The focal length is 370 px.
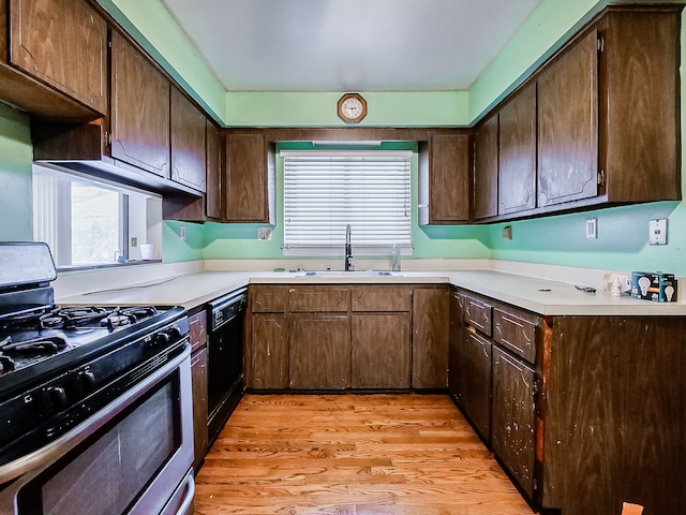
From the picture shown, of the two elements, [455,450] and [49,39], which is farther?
[455,450]

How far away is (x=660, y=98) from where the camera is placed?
1590 mm

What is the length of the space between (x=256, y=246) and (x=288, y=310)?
89 cm

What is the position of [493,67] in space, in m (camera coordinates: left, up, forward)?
(-1.08, 1.36, 2.68)

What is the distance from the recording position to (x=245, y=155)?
10.4ft

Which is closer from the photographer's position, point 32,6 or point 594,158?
point 32,6

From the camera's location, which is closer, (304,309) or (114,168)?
(114,168)

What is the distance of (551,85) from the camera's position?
198cm

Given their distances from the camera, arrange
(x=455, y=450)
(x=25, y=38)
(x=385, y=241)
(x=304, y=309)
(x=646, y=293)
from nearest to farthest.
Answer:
(x=25, y=38) → (x=646, y=293) → (x=455, y=450) → (x=304, y=309) → (x=385, y=241)

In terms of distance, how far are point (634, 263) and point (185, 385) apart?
7.06 ft

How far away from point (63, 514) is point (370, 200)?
9.78ft

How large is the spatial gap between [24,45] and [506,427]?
244 centimetres

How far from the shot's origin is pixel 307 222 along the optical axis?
3.48 metres

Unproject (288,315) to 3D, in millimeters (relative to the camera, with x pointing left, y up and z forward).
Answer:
(413, -445, 2852)

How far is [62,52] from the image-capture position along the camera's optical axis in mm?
1323

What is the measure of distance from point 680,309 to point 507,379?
0.75m

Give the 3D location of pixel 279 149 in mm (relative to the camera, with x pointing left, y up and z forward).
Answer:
(586, 989, 3434)

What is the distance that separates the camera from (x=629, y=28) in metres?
1.58

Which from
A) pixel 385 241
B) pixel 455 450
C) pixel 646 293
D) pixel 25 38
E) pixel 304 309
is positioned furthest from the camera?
pixel 385 241

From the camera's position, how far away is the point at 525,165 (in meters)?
2.28

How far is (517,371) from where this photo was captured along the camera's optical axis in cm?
175

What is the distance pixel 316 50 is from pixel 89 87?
4.99 feet

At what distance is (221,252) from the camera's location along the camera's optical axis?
3.46 metres
